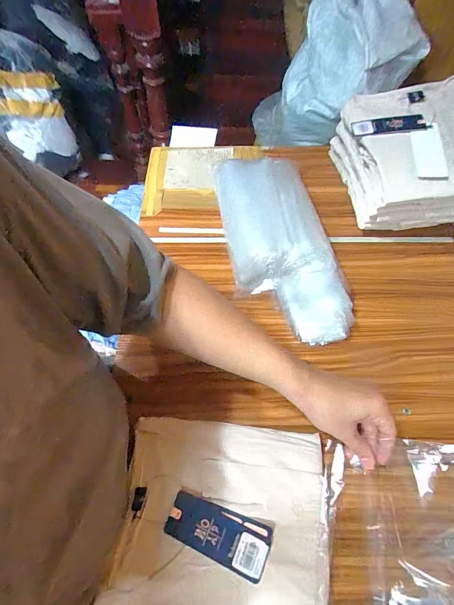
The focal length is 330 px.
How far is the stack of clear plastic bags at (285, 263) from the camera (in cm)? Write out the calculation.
Edges: (242, 159), (314, 345)
Real size: about 36.1 cm
Size in the image = sqrt((314 - 242)^2 + (345 - 159)^2) = 199 px
Depth = focal length * real size / size in the image = 330 * 36.1 / 199 = 59.9 cm
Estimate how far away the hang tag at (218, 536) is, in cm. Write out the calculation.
Edges: (167, 517), (268, 557)
Real size: about 12.6 cm
Size in the image = sqrt((268 - 167)^2 + (557 - 517)^2) = 109 px
Depth = focal length * real size / size in the image = 330 * 12.6 / 109 = 38.1 cm
